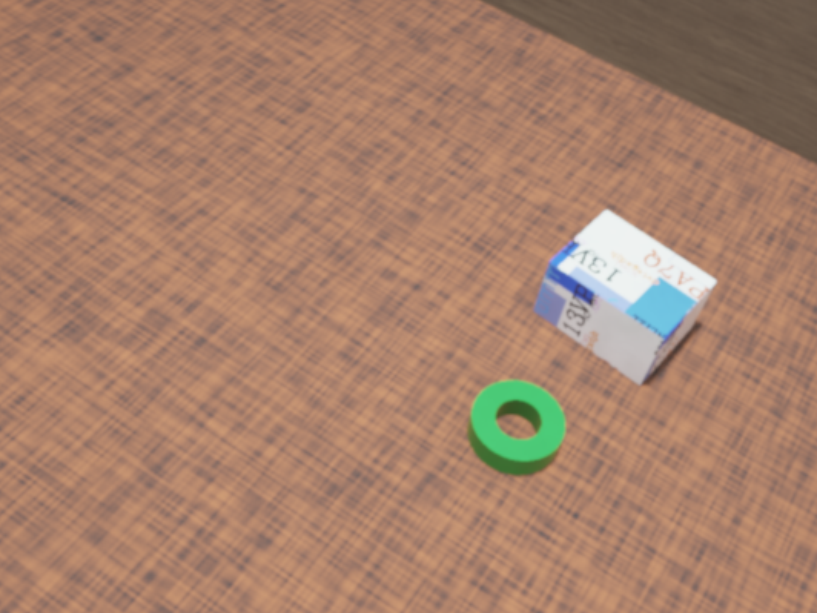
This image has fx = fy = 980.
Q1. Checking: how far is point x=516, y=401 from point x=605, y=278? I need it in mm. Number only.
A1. 111

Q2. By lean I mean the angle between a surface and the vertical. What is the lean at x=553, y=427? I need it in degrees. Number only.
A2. 90

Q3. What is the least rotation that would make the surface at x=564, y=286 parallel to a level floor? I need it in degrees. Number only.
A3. 90

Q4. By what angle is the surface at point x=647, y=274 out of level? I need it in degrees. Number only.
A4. 0

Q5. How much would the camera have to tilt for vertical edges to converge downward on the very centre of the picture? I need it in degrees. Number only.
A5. 40

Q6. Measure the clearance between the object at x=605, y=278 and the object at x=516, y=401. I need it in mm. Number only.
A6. 67

